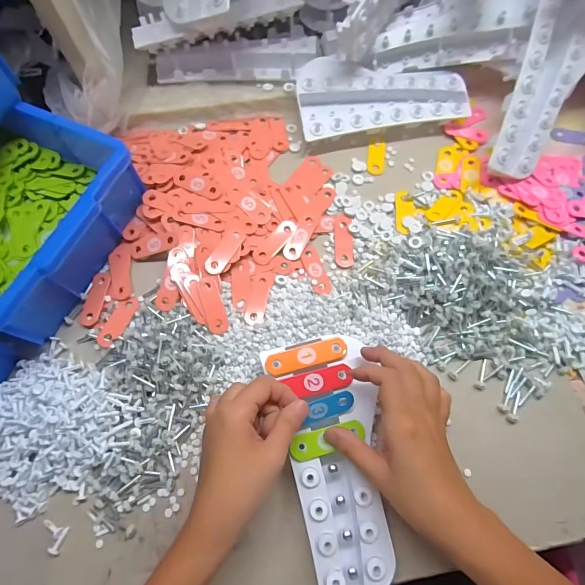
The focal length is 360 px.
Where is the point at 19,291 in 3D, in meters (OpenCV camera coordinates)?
(-0.263, 0.000, 0.338)

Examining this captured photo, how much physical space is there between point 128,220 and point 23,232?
12.4 cm

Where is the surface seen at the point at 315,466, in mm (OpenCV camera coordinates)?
(21, 164, 330)

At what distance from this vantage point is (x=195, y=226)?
0.444 meters

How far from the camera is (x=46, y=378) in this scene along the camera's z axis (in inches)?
15.12

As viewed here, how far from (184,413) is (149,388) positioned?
0.046 metres

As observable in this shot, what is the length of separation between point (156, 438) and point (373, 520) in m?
0.225

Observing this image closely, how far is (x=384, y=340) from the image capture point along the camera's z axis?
406 millimetres

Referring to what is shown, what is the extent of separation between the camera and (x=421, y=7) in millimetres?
499

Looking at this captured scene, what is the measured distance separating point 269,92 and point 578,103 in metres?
0.454

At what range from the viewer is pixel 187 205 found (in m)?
0.450

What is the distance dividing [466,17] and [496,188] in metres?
0.216

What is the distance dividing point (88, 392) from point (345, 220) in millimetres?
362

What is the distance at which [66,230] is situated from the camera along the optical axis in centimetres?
36.2

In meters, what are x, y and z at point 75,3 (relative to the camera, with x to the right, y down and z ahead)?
(-0.241, -0.320, 0.403)

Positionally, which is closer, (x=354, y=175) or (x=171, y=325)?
(x=171, y=325)

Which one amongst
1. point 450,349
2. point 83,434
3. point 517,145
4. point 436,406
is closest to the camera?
point 436,406

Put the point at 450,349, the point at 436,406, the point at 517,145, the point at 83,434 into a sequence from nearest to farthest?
the point at 436,406, the point at 83,434, the point at 450,349, the point at 517,145

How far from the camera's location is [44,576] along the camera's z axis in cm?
32.2

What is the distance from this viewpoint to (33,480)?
0.349 m

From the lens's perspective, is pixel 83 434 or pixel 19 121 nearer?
pixel 83 434

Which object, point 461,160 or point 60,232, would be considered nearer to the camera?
point 60,232

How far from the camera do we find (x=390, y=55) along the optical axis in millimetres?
507
